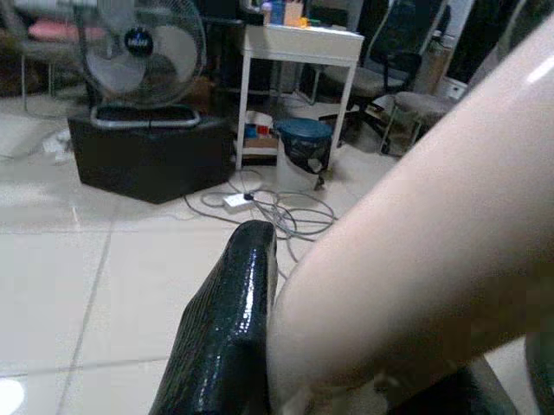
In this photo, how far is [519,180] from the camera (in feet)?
0.198

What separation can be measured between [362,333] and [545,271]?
0.036m

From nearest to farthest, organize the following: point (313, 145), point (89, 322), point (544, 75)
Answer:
1. point (544, 75)
2. point (89, 322)
3. point (313, 145)

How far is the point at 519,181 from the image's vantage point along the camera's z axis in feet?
0.198

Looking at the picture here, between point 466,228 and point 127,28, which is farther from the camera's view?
point 127,28

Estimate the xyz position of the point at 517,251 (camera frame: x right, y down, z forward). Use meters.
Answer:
(0.043, 0.008, 0.062)

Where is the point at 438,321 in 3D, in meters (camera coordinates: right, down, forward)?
(0.033, 0.023, 0.071)

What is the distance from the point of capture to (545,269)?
0.205ft

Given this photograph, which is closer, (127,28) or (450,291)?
(450,291)

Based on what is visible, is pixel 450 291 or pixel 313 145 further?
pixel 313 145

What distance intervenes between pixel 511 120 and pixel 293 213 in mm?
1464

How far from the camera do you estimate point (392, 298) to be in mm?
72

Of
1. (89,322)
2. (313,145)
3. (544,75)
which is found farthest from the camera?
(313,145)

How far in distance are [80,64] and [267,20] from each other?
74.8 cm

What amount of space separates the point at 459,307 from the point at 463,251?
12 mm

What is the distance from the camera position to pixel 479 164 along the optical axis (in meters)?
0.063

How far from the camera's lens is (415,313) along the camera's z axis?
72 mm

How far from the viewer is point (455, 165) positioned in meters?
0.065

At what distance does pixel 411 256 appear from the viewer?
69mm

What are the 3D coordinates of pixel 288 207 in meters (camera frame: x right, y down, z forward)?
(0.058, -0.003, 1.560)

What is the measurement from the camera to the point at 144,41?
1197 mm

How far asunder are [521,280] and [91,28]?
1.441 m

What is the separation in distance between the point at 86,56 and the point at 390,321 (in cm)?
144.6
